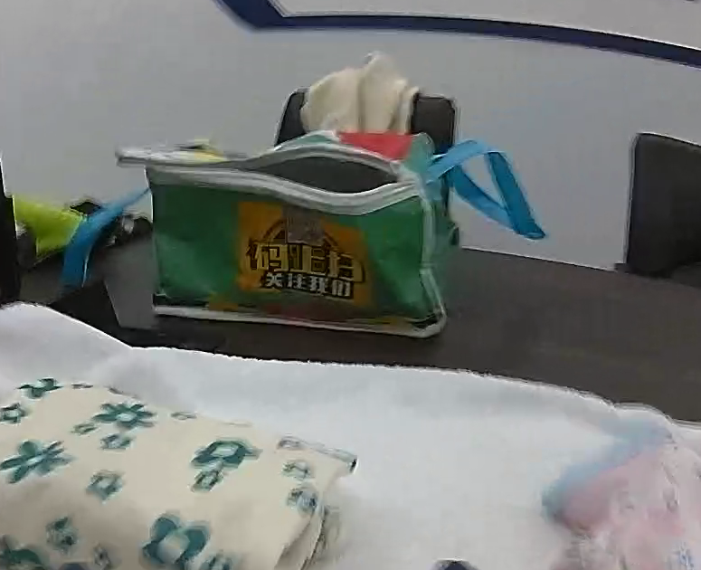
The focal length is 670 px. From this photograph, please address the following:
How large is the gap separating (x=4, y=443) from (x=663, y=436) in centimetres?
37.0

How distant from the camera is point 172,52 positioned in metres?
2.615

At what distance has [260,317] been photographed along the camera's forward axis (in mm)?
623

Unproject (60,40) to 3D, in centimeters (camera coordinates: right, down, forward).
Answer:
(-117.4, -108.6, 255.1)

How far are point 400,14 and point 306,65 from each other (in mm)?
410

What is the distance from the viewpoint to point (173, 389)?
436mm

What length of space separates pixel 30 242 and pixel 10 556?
58.7 cm

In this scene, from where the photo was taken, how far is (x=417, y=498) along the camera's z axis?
14.04 inches

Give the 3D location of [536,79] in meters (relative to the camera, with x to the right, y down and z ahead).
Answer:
(0.669, -0.749, 2.283)

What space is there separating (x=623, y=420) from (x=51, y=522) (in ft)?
1.225

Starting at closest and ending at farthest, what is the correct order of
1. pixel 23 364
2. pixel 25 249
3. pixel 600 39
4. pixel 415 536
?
pixel 415 536 < pixel 23 364 < pixel 25 249 < pixel 600 39

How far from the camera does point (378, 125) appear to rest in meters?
1.704

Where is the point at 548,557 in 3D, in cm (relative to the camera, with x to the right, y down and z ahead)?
(10.3, 13.3, 31.1)

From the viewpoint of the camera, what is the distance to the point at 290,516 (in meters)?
0.255

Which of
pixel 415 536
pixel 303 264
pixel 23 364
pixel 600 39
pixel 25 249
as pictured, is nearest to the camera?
pixel 415 536

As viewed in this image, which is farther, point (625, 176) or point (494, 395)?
point (625, 176)

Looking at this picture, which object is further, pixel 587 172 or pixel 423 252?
pixel 587 172

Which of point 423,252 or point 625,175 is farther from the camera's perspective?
point 625,175

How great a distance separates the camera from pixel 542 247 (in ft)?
7.798

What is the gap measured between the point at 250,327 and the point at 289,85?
2085 mm

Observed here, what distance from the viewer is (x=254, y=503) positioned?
10.28 inches

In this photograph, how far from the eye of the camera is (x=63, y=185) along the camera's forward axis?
2692 mm

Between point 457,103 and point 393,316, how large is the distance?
1.940 m
